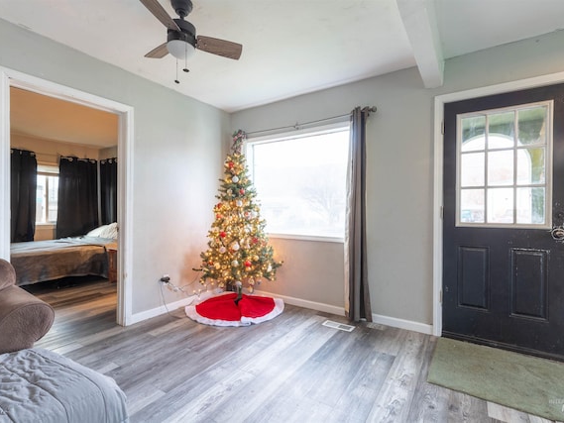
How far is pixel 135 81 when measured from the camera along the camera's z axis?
2.97 metres

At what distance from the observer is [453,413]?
1.70m

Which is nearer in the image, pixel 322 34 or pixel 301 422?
pixel 301 422

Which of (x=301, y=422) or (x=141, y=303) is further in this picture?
(x=141, y=303)

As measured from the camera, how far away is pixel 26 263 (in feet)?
12.2

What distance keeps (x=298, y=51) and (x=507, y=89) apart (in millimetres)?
1755

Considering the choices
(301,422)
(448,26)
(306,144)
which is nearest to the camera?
(301,422)

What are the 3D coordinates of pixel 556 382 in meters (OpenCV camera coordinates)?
(1.86, 1.16, 1.99)

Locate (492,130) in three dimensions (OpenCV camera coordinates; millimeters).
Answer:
(1805, -699, 2518)

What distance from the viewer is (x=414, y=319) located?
283 cm

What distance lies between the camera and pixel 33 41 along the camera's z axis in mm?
2266

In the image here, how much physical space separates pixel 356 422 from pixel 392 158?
225 cm

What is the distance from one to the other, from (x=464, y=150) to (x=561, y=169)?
672 millimetres

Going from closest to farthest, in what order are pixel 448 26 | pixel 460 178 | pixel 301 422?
pixel 301 422 < pixel 448 26 < pixel 460 178

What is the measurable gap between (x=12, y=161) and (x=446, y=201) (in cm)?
692

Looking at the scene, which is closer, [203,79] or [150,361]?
[150,361]

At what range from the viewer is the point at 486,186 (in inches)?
99.6

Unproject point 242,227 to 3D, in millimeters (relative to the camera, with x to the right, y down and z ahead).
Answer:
(-450, 179, 3299)

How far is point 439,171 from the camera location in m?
2.69

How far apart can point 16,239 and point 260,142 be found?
4.93 metres

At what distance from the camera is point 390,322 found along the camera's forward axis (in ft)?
9.64

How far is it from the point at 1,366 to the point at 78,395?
48 cm

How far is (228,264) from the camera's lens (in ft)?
10.7
